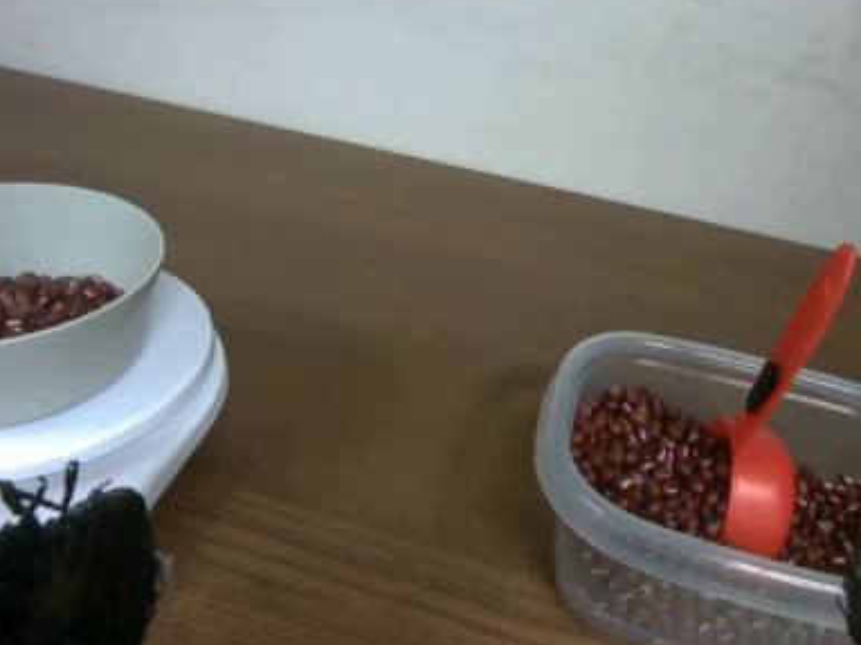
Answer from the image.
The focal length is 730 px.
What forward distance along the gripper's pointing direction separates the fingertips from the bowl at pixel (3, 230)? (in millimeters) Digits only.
223

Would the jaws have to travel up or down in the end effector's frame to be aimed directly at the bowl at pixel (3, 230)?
down

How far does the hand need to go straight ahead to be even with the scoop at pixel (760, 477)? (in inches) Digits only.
5.6

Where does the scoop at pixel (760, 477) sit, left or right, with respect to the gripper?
right

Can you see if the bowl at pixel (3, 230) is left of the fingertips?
Yes.

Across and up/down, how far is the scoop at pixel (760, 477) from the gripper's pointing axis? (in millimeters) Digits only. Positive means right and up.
(91, -112)

